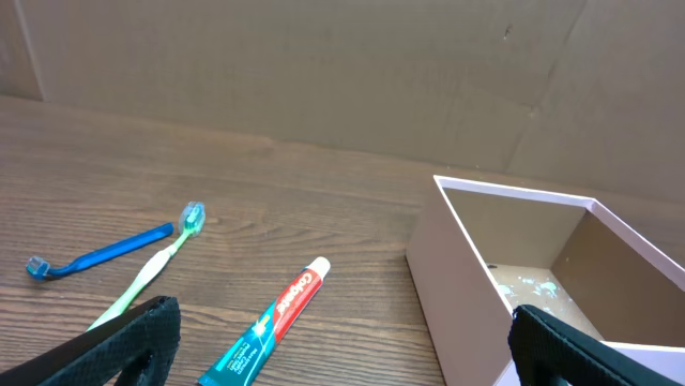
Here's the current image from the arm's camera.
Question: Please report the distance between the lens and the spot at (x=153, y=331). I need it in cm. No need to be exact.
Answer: Close to 8 centimetres.

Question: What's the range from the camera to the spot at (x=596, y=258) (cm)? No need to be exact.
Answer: It's 35 centimetres away.

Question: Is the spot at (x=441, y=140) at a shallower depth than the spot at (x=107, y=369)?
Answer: no

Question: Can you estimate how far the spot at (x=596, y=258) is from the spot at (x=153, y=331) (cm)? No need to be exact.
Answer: They're about 40 centimetres apart.

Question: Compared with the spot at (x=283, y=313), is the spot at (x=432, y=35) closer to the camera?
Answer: no

